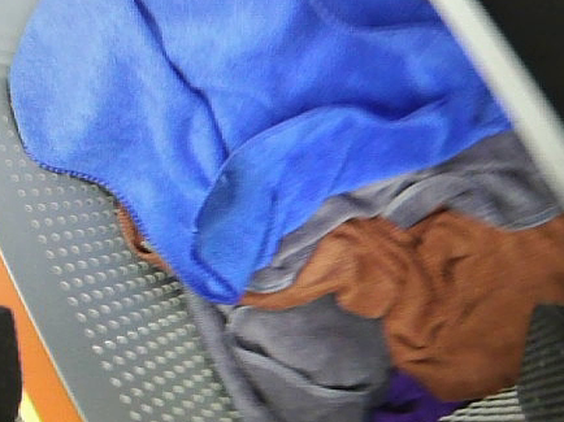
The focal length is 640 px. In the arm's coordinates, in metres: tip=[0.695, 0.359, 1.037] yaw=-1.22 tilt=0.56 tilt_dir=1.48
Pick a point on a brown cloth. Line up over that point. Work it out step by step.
Brown cloth: at (445, 291)
Going straight down, the gripper lands at: (502, 192)
Offset right in the image ≈ -0.025 m
Offset up in the image ≈ -0.058 m
Image right, in the arm's axes = (cos(yaw), sin(yaw)) = (cos(-1.22), sin(-1.22)) = (0.344, -0.939)
Image up, in the arm's axes = (-sin(yaw), cos(yaw)) = (0.939, 0.344)
Move = offset right * image right + offset up * image up = -0.025 * (0.344, -0.939) + (-0.058) * (0.939, 0.344) = (-0.063, 0.004) m
Goal = tip + move = (0.695, 0.359) + (-0.063, 0.004) = (0.632, 0.363) m
Distance to move = sqrt((-0.063)^2 + 0.004^2) = 0.063 m
Already lined up (within 0.02 m)? 0.063 >= 0.02, so no
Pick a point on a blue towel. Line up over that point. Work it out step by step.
Blue towel: at (251, 70)
Going straight down, the gripper lands at: (502, 192)
Offset right in the image ≈ -0.131 m
Offset up in the image ≈ 0.063 m
Image right, in the arm's axes = (cos(yaw), sin(yaw)) = (cos(-1.22), sin(-1.22)) = (0.344, -0.939)
Image up, in the arm's axes = (-sin(yaw), cos(yaw)) = (0.939, 0.344)
Move = offset right * image right + offset up * image up = -0.131 * (0.344, -0.939) + 0.063 * (0.939, 0.344) = (0.014, 0.145) m
Goal = tip + move = (0.695, 0.359) + (0.014, 0.145) = (0.709, 0.504) m
Distance to move = sqrt(0.014^2 + 0.145^2) = 0.146 m
Already lined up (within 0.02 m)? 0.146 >= 0.02, so no
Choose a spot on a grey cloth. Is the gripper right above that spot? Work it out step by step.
Grey cloth: at (302, 360)
Going straight down, the gripper lands at: (502, 192)
Offset right in the image ≈ -0.102 m
Offset up in the image ≈ -0.107 m
Image right, in the arm's axes = (cos(yaw), sin(yaw)) = (cos(-1.22), sin(-1.22)) = (0.344, -0.939)
Image up, in the arm's axes = (-sin(yaw), cos(yaw)) = (0.939, 0.344)
Move = offset right * image right + offset up * image up = -0.102 * (0.344, -0.939) + (-0.107) * (0.939, 0.344) = (-0.136, 0.059) m
Goal = tip + move = (0.695, 0.359) + (-0.136, 0.059) = (0.559, 0.418) m
Distance to move = sqrt((-0.136)^2 + 0.059^2) = 0.148 m
Lined up (within 0.02 m)? 0.148 >= 0.02, so no
